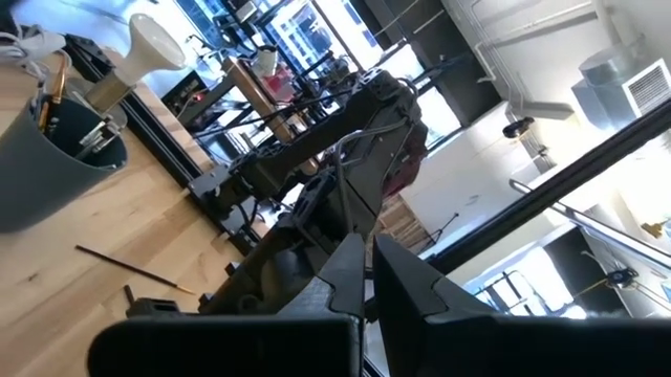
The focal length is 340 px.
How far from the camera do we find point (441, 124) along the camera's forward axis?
14.501 ft

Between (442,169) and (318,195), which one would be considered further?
(442,169)

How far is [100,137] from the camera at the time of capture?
32.9 cm

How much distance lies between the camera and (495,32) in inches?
152.11

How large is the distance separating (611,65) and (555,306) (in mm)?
3358

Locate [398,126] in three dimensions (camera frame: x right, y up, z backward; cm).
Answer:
(7.4, 8.0, -41.4)

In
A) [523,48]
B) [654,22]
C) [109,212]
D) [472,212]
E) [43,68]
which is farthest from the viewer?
[472,212]

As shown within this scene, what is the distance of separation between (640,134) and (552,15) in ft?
10.422

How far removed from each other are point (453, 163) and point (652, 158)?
6.730 ft

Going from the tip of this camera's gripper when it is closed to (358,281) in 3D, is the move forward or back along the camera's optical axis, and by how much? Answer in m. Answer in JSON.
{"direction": "back", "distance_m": 0.038}

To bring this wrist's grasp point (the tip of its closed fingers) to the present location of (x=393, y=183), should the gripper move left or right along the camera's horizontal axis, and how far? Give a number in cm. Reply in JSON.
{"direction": "right", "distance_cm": 6.0}

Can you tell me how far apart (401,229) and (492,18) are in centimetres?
277.5

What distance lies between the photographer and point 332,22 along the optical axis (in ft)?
13.109

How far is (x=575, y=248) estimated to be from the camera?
4.473 metres

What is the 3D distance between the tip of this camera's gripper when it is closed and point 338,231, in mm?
217

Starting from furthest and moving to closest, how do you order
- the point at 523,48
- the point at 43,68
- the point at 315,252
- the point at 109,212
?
the point at 523,48 → the point at 43,68 → the point at 109,212 → the point at 315,252

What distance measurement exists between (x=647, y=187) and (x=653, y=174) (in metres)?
0.210

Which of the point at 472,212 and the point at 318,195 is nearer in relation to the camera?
the point at 318,195

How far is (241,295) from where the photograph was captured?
32.0 cm

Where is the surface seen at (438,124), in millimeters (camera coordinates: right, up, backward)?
(1315, 883, -4422)

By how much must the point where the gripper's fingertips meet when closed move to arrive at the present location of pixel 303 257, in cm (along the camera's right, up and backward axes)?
(-4.0, -3.7, -18.4)

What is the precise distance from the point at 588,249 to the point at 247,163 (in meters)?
5.273

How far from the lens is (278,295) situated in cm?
25.2

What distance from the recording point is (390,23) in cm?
414.4

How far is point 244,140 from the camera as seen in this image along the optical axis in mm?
3164

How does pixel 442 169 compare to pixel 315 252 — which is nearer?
pixel 315 252

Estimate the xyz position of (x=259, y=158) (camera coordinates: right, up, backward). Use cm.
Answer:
(-13.7, 5.8, -59.7)
